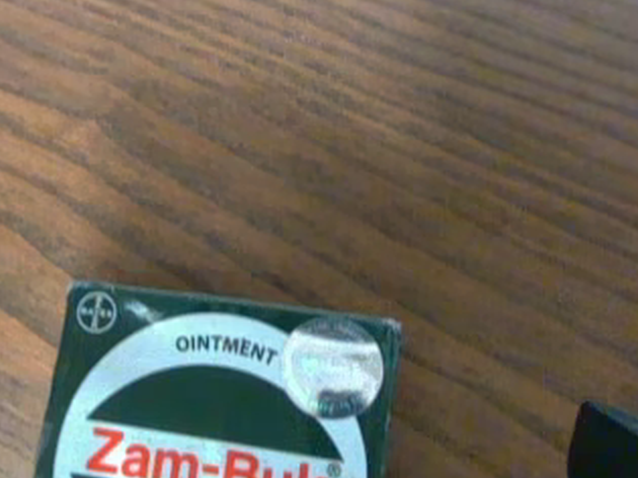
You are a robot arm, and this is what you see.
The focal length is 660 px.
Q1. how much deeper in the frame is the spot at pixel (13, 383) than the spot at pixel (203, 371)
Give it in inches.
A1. 0.9 inches

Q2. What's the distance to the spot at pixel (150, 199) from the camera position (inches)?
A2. 6.0 inches

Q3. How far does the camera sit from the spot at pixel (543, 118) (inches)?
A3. 6.2 inches

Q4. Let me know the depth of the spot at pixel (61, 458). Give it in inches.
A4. 4.4 inches

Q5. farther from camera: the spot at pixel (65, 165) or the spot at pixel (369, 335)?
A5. the spot at pixel (65, 165)

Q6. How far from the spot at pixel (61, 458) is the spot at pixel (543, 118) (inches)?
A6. 4.9 inches

